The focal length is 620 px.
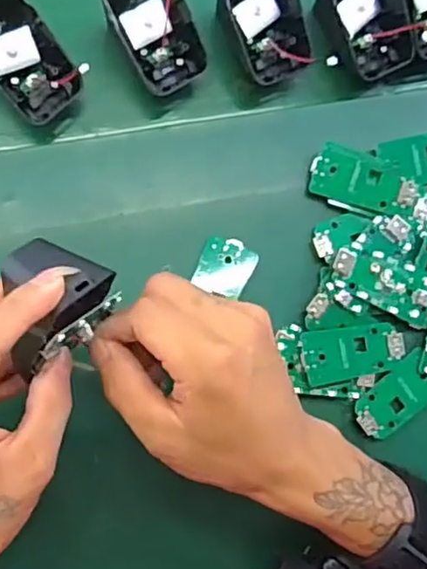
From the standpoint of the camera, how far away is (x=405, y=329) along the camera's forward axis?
1.290 feet

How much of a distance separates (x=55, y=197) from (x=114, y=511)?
7.49 inches

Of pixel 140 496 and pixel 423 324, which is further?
pixel 423 324

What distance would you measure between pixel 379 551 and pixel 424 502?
0.125 ft

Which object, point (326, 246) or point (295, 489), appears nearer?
point (295, 489)

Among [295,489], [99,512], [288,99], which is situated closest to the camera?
[295,489]

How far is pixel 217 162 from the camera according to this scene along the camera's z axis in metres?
0.393

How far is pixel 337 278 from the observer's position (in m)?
0.383

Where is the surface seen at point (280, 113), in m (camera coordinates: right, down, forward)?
(0.041, -0.106, 0.409)

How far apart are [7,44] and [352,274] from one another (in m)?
0.242

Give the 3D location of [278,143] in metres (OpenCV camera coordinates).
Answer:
(0.039, -0.087, 0.407)

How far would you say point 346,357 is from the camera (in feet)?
1.240

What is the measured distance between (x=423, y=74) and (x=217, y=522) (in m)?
0.329

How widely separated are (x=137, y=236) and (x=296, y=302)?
4.11 inches

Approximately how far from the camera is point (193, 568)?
361mm

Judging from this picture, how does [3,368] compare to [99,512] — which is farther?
[99,512]

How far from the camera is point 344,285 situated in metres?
0.383

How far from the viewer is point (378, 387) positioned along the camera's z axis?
0.385 meters

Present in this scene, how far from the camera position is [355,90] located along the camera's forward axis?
424 millimetres

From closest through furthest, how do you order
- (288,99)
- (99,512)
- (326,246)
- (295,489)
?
(295,489)
(99,512)
(326,246)
(288,99)

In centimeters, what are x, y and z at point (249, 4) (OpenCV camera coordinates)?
(2.0, -16.7, 40.1)

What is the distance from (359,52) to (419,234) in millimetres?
120

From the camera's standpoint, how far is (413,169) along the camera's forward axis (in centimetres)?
41.1
